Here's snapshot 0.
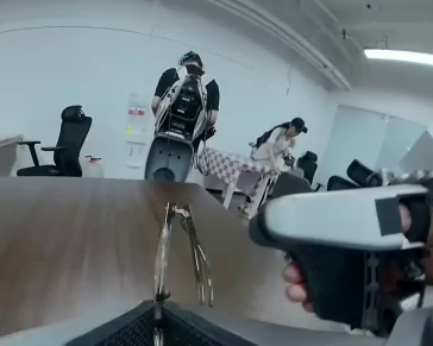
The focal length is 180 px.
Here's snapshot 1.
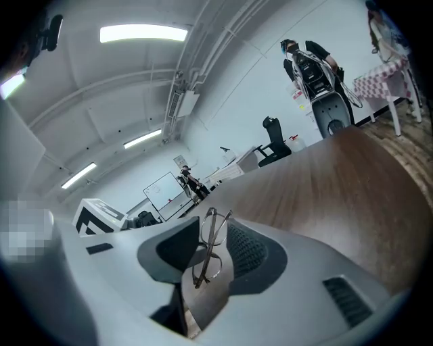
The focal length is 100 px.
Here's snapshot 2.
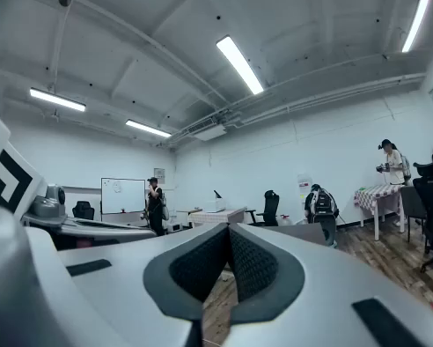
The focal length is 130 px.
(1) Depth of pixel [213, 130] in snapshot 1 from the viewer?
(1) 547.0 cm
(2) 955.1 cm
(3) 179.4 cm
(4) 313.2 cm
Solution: 4
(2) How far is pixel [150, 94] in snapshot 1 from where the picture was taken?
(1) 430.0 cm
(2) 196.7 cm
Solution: 2
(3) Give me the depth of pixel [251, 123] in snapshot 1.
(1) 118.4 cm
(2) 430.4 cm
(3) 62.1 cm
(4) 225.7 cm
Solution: 4
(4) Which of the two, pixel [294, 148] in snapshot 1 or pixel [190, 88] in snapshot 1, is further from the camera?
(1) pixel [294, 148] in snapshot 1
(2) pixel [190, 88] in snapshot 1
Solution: 2
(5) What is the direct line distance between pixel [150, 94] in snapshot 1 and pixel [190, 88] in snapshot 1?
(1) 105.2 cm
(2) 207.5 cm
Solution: 1
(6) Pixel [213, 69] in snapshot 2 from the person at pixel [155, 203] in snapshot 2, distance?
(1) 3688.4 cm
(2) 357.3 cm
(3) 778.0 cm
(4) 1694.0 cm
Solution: 2
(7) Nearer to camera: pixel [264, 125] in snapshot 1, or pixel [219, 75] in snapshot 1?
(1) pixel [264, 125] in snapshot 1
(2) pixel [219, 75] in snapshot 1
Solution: 1
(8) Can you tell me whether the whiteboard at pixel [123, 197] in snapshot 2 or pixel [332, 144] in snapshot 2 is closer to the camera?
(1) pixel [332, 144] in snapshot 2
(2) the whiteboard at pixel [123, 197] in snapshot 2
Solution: 1
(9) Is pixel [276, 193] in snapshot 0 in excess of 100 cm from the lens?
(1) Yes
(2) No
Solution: 1
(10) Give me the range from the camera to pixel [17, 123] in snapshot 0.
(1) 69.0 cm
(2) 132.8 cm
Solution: 2
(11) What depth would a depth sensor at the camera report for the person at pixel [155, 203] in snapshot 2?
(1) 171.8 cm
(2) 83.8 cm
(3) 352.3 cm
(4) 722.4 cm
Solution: 3
